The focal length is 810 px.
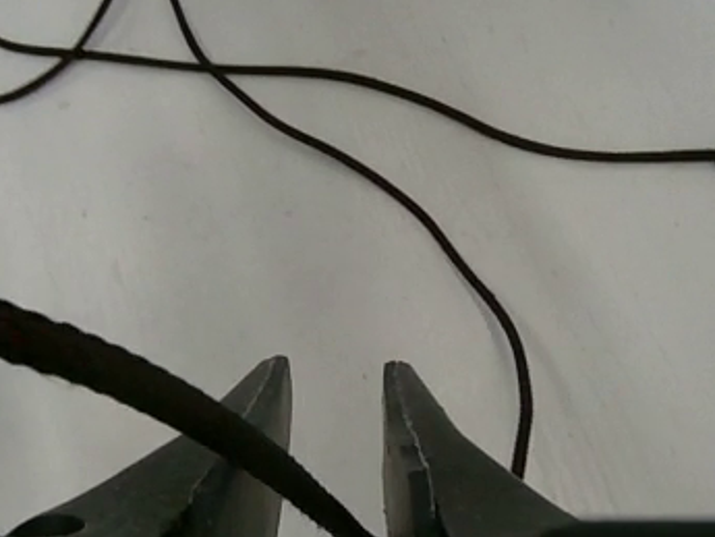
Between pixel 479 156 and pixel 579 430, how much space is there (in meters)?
0.128

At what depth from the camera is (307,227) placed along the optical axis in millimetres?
363

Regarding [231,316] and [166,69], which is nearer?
[231,316]

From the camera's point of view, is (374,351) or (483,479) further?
(374,351)

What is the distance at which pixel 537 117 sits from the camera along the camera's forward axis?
1.200ft

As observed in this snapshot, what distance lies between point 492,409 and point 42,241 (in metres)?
0.222

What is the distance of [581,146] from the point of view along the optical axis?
0.357 meters

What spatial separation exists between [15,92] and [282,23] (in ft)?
0.464

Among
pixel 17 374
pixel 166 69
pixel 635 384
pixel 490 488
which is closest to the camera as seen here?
pixel 490 488

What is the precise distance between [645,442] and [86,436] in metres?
0.227

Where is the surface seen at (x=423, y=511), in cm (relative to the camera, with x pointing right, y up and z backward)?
(0.7, -2.5, -8.3)

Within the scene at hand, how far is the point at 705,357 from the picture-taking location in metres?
0.312

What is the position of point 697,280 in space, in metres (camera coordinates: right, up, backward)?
(0.137, -0.005, -0.324)

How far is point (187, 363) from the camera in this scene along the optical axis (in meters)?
0.347

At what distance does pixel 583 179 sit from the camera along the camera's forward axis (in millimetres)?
350

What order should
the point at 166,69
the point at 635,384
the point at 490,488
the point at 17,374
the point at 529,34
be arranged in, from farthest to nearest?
the point at 166,69
the point at 529,34
the point at 17,374
the point at 635,384
the point at 490,488

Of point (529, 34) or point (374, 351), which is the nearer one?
point (374, 351)

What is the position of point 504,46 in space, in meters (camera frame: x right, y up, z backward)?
(0.069, 0.104, -0.383)

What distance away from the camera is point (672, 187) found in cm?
34.2

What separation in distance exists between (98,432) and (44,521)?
0.279 m

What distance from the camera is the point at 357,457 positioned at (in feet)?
1.048

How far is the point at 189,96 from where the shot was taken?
0.402 metres

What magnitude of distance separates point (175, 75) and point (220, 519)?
0.352 meters
